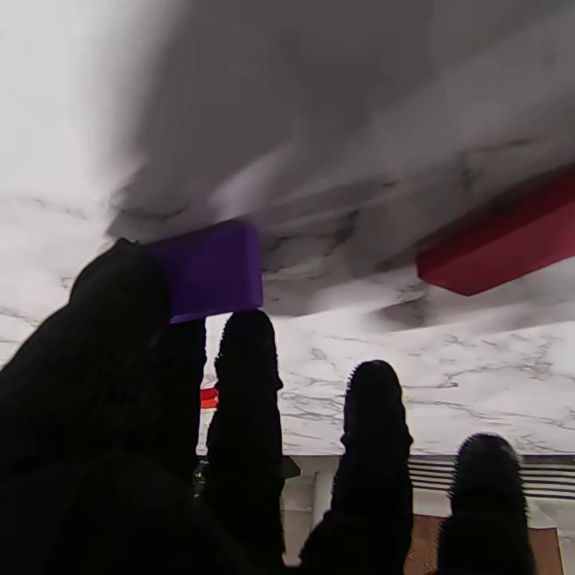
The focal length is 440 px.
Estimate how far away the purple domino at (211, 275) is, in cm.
10.4
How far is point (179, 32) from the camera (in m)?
0.06
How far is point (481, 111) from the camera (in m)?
0.07
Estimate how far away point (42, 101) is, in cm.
7.5
